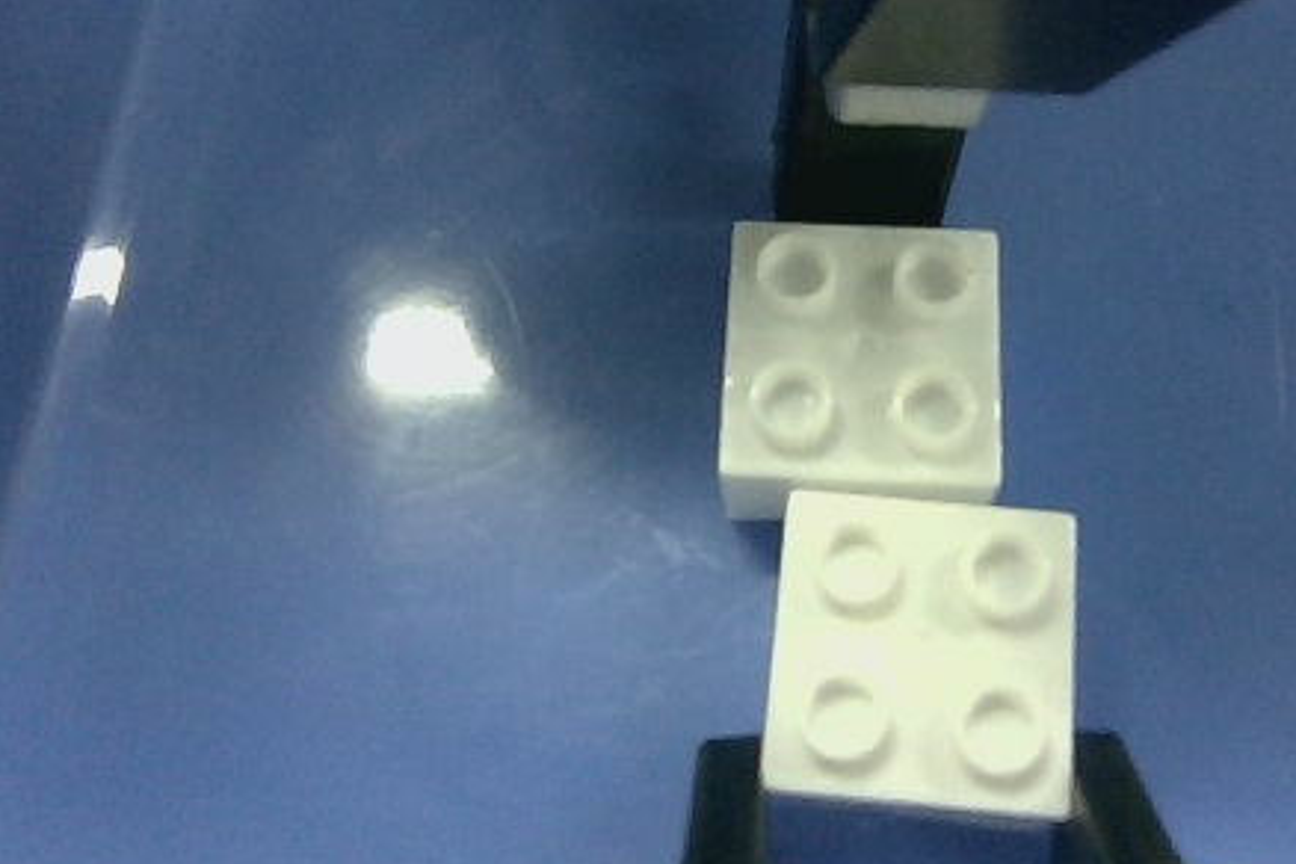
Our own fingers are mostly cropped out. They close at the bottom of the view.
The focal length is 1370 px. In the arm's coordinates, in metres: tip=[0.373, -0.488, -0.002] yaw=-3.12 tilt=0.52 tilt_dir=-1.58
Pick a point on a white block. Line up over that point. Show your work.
White block: pixel (924, 611)
Spot straight below the gripper: (912, 833)
Gap right in the image ≈ 0.000 m
Gap up in the image ≈ 0.020 m
Image right, in the arm's axes = (cos(yaw), sin(yaw)) = (cos(-3.12), sin(-3.12)) = (-1.000, -0.022)
Image up, in the arm's axes = (-sin(yaw), cos(yaw)) = (0.022, -1.000)
Move = gap right × image right + gap up × image up = 0.000 × (-1.000, -0.022) + 0.020 × (0.022, -1.000) = (0.000, -0.020) m
Target = tip + move = (0.373, -0.488) + (0.000, -0.020) = (0.373, -0.508) m
Distance to move = √(0.000² + (-0.020)²) = 0.02000 m
Already lined up (within 0.02 m)? 0.02000 ≥ 0.02, so no
